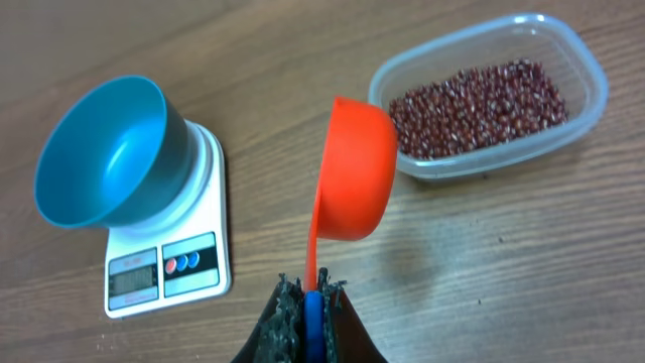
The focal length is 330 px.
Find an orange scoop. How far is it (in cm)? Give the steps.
Pixel: (359, 156)
Endpoints: (316, 192), (385, 206)
Apparent size = √((385 - 316)² + (206 - 192)²) = 70 px
Physical size ≈ 2.7 cm
Depth = focal length × physical size / apparent size = 330 × 2.7 / 70 = 12.7 cm
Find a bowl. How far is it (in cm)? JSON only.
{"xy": [534, 36], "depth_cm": 26.1}
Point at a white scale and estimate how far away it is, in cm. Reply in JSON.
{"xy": [166, 253], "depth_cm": 34.6}
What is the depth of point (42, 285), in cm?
41.6
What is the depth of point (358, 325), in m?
0.068
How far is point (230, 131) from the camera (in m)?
0.415
